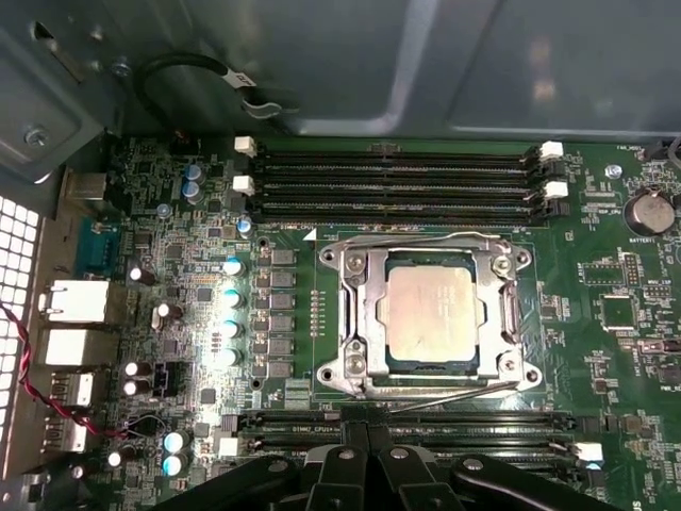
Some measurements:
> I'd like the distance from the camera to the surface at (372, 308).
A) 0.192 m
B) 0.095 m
A
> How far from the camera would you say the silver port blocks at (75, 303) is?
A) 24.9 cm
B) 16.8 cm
B
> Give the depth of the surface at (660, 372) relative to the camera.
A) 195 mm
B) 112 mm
A
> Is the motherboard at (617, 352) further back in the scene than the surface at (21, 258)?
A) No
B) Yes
B
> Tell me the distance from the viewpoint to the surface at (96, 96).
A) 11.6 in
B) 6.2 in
B
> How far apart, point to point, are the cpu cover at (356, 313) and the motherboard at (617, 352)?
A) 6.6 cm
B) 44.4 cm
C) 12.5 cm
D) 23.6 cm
C
